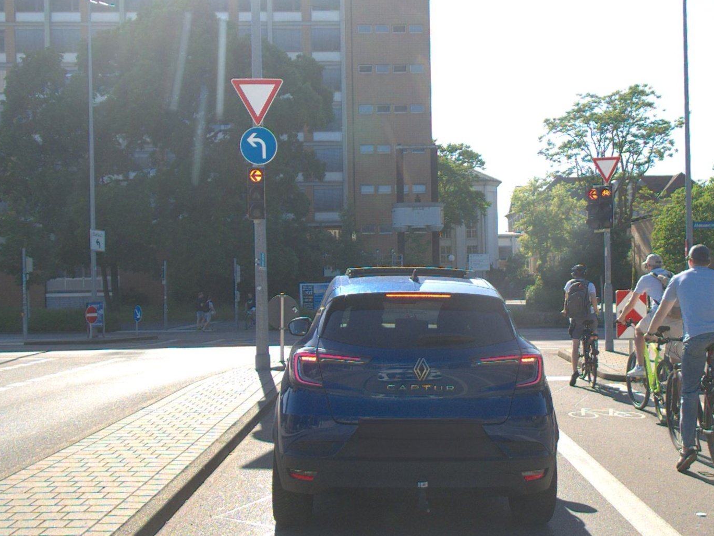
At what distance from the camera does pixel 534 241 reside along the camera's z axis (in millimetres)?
78777

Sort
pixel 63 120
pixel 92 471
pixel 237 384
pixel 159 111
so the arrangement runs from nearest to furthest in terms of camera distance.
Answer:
1. pixel 92 471
2. pixel 237 384
3. pixel 159 111
4. pixel 63 120

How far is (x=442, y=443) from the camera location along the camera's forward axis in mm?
4961

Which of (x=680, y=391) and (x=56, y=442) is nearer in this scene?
(x=680, y=391)

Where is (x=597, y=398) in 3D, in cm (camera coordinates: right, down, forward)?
(318, 164, 1094)

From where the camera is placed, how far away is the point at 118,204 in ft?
161

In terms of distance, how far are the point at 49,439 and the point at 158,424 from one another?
1.10 m

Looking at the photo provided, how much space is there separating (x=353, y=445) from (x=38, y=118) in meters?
50.8

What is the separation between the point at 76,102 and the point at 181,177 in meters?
7.25

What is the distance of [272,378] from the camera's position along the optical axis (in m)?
12.4

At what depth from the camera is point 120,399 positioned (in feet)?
37.6

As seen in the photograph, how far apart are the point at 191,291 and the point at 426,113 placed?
35729mm

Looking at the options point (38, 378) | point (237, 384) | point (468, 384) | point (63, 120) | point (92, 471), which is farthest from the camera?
point (63, 120)

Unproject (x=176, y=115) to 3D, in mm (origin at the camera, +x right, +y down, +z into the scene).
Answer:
(-10729, -8669, 51096)

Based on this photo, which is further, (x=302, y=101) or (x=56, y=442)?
(x=302, y=101)

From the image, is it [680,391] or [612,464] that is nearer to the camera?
[612,464]

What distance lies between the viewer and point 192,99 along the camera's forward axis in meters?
56.2

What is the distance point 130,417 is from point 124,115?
44.2 meters

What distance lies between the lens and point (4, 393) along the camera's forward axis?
13.2 metres

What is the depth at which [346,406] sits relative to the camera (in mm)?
4846

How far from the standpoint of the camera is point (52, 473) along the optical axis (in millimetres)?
6463

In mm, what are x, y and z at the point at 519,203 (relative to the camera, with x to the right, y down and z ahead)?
(15069, -5756, 77613)

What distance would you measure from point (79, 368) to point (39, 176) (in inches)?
1448
